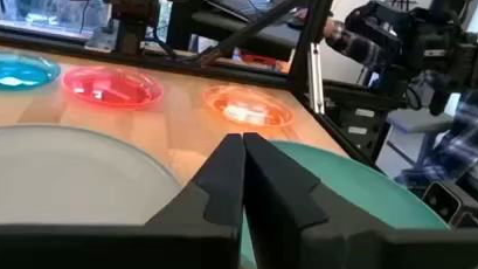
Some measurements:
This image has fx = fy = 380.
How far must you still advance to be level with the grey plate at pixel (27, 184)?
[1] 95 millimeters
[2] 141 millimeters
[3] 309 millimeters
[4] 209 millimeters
[4] 209 millimeters

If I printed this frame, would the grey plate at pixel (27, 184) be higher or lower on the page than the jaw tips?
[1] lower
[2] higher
[1] lower

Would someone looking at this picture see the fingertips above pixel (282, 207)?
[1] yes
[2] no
[1] yes

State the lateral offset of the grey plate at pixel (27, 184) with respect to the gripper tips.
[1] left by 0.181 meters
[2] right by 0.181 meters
[1] left by 0.181 meters

